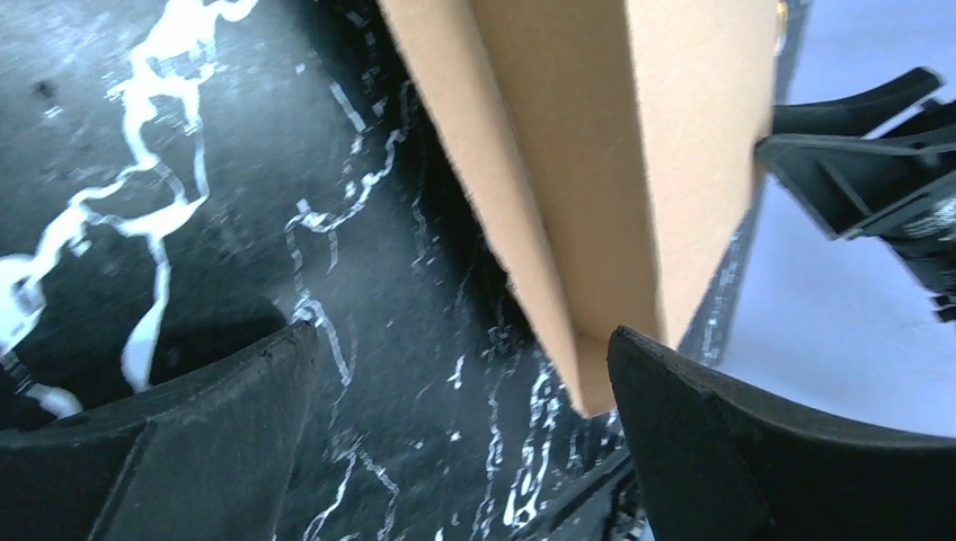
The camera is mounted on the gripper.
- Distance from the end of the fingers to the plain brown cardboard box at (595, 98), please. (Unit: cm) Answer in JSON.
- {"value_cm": 9.6}
